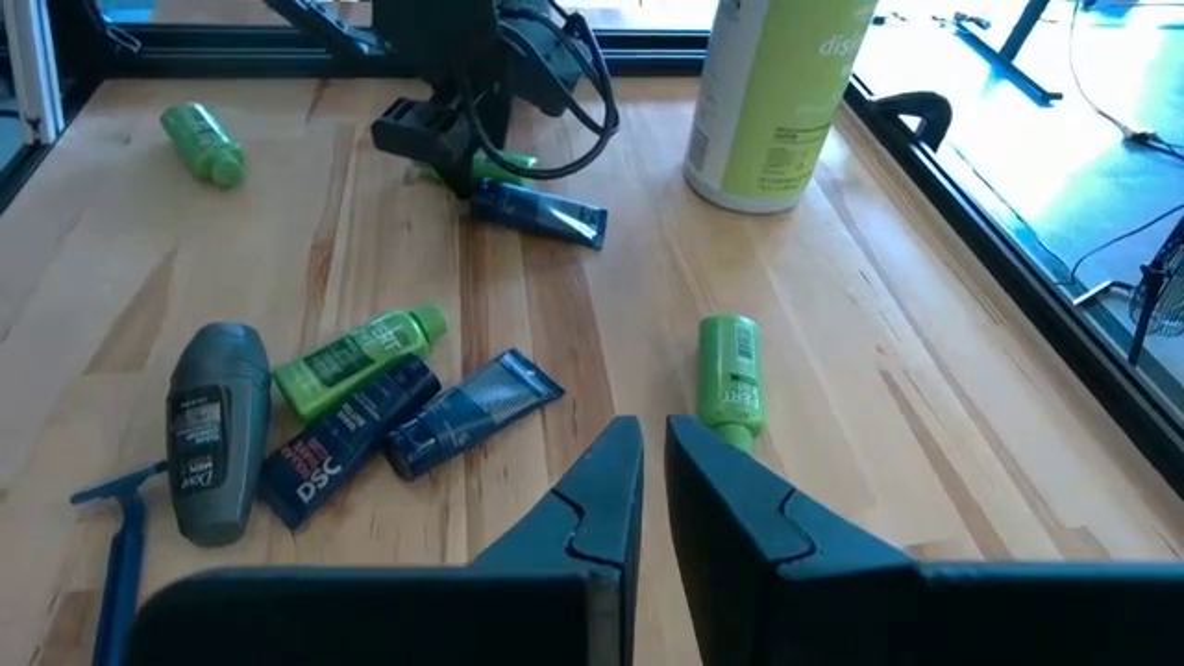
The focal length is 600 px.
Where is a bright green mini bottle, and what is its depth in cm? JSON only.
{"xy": [208, 147], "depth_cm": 44.8}
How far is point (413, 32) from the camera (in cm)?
32.3
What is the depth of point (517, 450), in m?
0.330
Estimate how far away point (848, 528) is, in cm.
6.5
